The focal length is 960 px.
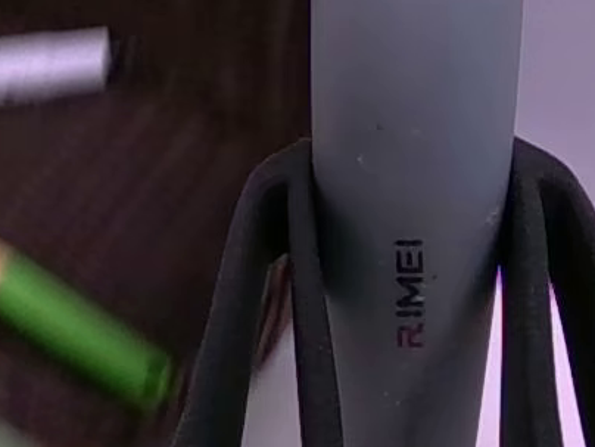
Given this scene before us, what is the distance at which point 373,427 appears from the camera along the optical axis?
0.445ft

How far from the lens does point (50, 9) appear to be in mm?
439

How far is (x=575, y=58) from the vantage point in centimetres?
31.6

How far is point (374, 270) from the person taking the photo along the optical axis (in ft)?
0.40

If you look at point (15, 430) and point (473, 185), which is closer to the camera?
point (473, 185)

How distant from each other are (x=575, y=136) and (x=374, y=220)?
244 millimetres

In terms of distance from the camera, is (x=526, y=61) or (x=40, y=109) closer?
(x=526, y=61)

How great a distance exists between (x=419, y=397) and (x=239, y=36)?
269mm

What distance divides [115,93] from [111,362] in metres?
0.14

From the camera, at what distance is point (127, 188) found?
0.40 m

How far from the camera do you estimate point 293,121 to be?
39.6cm

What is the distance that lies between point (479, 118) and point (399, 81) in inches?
0.43

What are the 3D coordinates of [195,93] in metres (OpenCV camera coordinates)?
(-0.045, -0.056, 0.419)

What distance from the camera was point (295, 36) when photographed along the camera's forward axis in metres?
0.36

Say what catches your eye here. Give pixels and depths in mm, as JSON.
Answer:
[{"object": "peeler", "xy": [416, 229], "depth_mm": 116}]

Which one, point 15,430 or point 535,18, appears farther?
point 535,18

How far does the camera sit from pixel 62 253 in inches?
15.09

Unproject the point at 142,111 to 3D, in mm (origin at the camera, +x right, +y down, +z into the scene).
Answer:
(-69, -50, 427)
